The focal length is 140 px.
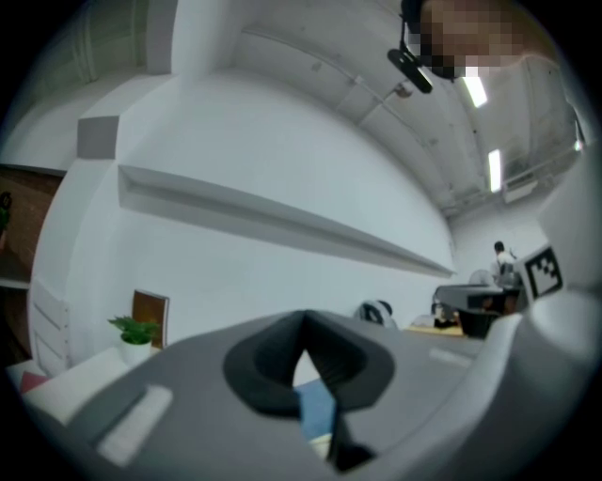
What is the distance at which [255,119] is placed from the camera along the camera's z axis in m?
0.703

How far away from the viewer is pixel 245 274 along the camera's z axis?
0.622 metres

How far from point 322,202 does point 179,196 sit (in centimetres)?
73.7

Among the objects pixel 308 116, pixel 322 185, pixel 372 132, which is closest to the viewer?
pixel 322 185

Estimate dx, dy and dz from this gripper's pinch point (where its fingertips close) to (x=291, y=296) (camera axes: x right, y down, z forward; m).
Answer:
(-0.061, 0.231, 0.583)

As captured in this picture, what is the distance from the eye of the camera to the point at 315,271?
2.601 ft

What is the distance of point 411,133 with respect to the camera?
4.508 ft

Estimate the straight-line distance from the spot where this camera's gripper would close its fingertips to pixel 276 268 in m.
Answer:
0.609

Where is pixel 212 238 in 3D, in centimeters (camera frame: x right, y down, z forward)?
(-41.3, -1.2, 59.3)

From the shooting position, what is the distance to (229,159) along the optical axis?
563mm

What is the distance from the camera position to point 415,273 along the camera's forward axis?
137.4 centimetres

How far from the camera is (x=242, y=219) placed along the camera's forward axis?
680mm

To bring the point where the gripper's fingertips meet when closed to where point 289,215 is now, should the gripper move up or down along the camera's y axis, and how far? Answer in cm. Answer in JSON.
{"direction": "up", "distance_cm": 18.6}

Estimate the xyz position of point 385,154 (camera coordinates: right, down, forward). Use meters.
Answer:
(1.119, -1.158, 1.562)

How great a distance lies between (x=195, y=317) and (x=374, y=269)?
1178 millimetres

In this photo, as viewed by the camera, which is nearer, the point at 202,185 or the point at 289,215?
the point at 202,185

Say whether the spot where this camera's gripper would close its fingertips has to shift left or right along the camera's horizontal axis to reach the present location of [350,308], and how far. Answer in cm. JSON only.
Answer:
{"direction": "right", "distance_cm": 30.7}

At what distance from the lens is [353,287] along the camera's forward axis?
2.923 feet

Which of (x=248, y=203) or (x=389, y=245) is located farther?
(x=389, y=245)

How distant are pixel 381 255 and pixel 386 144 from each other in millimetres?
1707

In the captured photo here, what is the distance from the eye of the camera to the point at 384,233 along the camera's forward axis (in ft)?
3.118

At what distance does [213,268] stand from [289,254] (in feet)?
1.229

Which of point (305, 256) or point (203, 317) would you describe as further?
point (305, 256)

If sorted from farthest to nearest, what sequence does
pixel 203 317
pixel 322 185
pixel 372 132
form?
pixel 372 132 > pixel 322 185 > pixel 203 317

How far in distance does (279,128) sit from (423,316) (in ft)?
7.002

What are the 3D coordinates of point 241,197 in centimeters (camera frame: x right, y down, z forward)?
(-27.3, -19.6, 60.0)

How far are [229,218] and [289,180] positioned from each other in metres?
0.354
